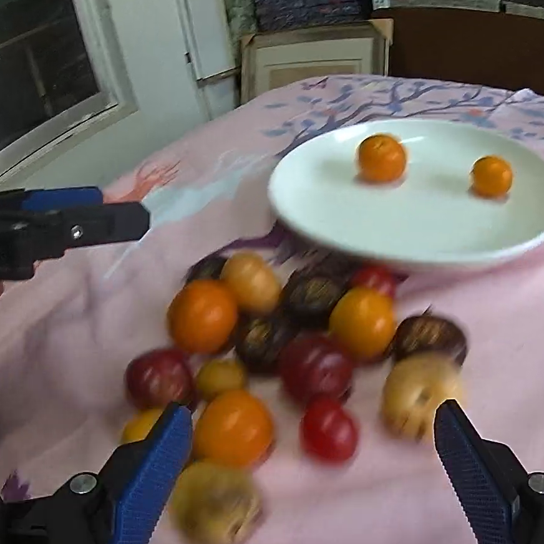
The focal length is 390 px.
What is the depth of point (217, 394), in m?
0.190
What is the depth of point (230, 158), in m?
0.440
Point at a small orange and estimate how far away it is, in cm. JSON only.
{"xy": [203, 312], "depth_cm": 21.6}
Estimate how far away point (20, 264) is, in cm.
11.3
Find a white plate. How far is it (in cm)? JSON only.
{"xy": [425, 222], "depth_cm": 29.4}
